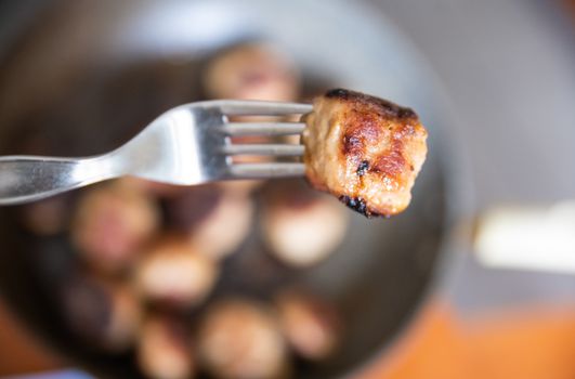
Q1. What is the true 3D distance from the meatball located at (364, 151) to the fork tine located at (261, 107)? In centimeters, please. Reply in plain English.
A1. Estimated: 3.4 cm.

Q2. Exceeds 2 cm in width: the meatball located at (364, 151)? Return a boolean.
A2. true

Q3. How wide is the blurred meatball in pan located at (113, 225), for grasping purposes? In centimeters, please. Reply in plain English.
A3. Something like 3.6 cm.

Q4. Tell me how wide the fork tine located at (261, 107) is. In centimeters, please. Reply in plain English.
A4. 0.4 cm, roughly.

